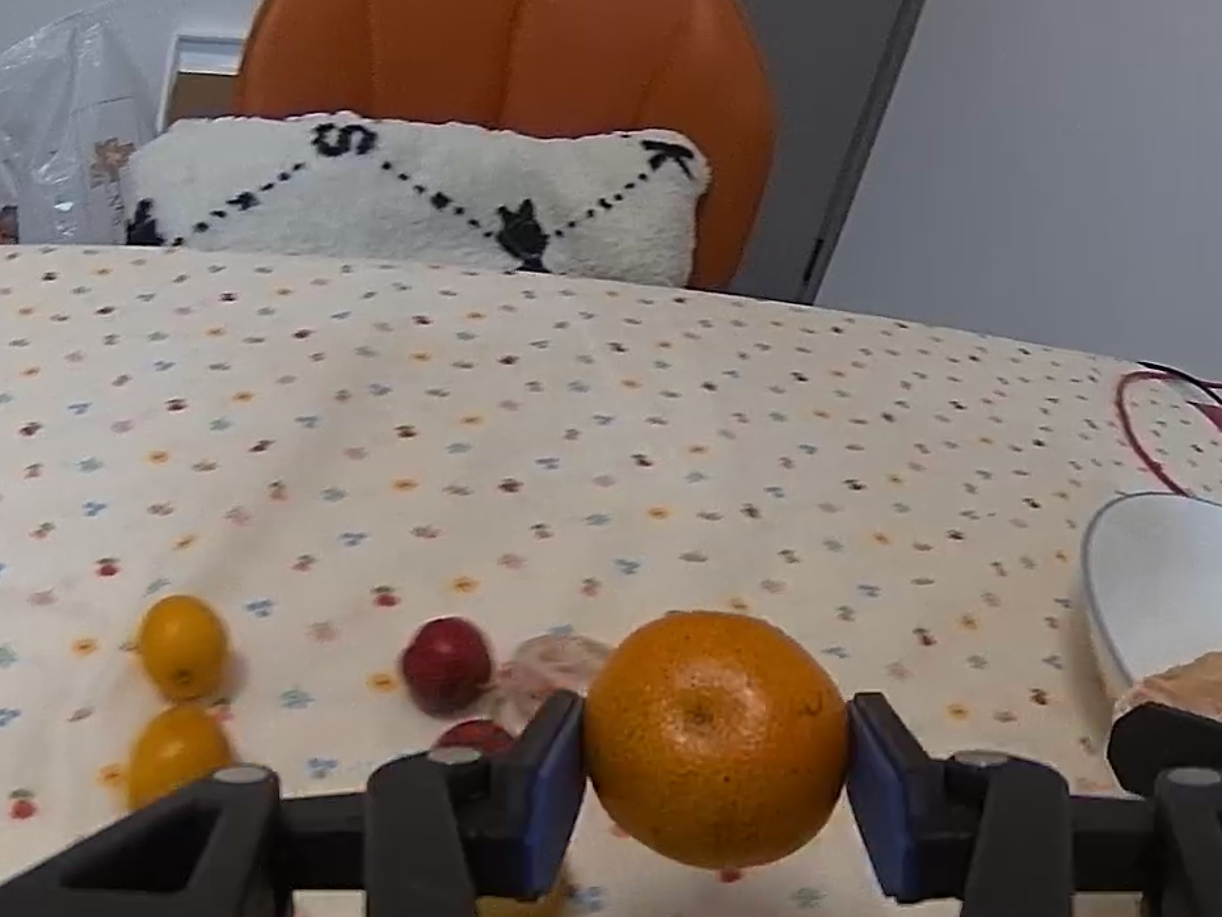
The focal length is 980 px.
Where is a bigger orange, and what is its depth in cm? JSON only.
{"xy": [716, 740], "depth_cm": 13.2}
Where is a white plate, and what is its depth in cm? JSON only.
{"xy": [1182, 580], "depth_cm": 37.8}
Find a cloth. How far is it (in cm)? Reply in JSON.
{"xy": [235, 184], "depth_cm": 60.7}
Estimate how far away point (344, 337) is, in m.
0.375
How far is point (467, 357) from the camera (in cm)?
39.5
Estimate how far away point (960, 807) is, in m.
0.107
